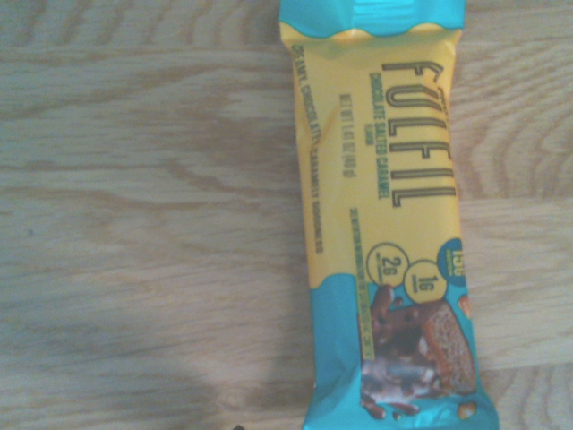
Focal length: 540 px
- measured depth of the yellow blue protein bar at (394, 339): 14.4 centimetres
